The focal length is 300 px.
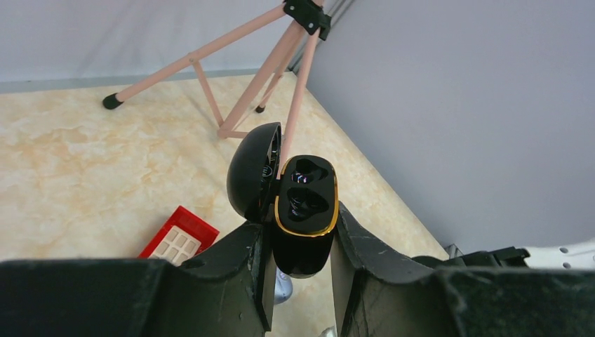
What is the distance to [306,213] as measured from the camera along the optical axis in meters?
0.107

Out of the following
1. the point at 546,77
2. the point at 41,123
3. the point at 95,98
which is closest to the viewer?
the point at 41,123

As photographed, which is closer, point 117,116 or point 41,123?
point 41,123

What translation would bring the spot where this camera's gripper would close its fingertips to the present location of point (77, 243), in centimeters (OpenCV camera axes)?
(-24.9, 6.4, 18.3)

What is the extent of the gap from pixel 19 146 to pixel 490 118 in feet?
2.967

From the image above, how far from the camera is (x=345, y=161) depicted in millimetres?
803

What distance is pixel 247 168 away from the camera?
99 millimetres

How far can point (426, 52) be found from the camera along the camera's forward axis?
781 mm

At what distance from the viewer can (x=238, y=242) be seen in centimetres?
9.0

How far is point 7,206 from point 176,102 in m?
0.297

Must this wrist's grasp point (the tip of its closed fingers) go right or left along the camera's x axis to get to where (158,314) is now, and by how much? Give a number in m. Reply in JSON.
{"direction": "left", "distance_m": 0.016}

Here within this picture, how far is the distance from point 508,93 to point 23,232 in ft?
3.008

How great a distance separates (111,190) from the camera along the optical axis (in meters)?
0.388

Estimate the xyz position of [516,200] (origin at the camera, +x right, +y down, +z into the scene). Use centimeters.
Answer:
(55.7, 8.3, 78.3)

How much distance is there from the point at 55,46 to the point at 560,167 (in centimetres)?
101.4

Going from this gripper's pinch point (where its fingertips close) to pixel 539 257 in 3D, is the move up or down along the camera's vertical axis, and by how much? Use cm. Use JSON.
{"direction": "down", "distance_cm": 7.9}

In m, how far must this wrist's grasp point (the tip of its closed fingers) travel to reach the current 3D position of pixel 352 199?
0.581

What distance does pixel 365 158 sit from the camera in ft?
2.925

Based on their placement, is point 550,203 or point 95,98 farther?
point 550,203

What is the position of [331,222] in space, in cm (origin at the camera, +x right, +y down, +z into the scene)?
(1.0, 1.8, 10.3)

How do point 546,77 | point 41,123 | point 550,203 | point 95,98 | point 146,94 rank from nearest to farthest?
point 41,123, point 95,98, point 146,94, point 546,77, point 550,203

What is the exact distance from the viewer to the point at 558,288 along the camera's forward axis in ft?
0.106

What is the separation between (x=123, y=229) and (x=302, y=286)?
272 millimetres

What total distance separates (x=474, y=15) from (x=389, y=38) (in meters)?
0.202

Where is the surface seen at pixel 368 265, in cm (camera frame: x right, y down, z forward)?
(1.6, 2.3, 7.3)

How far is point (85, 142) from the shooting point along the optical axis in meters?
0.404

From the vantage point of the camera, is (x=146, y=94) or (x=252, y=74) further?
(x=252, y=74)
